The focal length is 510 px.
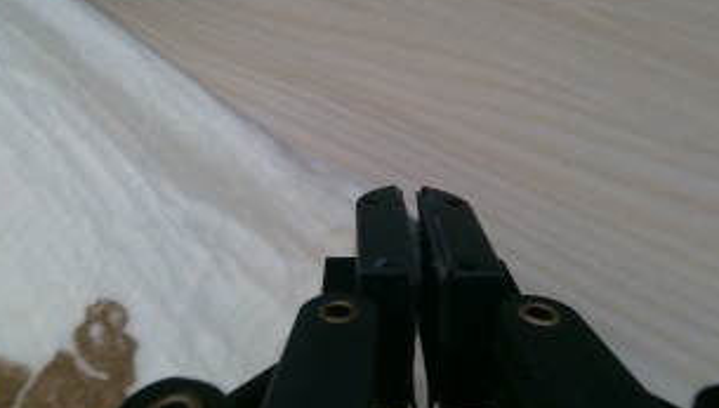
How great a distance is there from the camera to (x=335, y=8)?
23.1 cm

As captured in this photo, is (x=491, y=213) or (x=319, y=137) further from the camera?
(x=319, y=137)

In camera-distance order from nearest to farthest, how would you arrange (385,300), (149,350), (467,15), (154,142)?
(385,300)
(149,350)
(154,142)
(467,15)

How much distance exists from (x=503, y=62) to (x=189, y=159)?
0.424 feet

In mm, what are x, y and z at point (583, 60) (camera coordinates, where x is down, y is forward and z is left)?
(-58, 204, -90)

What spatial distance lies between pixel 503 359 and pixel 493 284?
0.011 m

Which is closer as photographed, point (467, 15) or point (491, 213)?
point (491, 213)

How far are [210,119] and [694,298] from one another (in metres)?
0.175

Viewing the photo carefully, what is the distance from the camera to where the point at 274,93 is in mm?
205

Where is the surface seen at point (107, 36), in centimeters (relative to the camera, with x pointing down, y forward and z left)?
(-7.7, 23.0, 11.5)

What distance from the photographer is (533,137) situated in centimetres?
18.6

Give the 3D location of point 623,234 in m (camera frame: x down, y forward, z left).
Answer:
(0.010, 0.163, -0.084)

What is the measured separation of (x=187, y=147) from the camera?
0.193m

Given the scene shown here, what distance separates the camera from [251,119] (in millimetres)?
198

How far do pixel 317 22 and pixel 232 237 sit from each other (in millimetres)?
110

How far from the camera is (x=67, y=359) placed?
15.3 centimetres

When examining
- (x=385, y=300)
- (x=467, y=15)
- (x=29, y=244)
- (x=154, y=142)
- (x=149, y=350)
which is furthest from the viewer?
(x=467, y=15)

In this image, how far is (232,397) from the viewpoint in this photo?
6.4 cm

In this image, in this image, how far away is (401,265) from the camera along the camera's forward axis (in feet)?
0.261

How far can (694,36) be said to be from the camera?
208 mm

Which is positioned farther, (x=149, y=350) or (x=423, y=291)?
(x=149, y=350)

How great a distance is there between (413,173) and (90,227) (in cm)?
11.4

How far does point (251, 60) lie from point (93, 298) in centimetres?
11.3
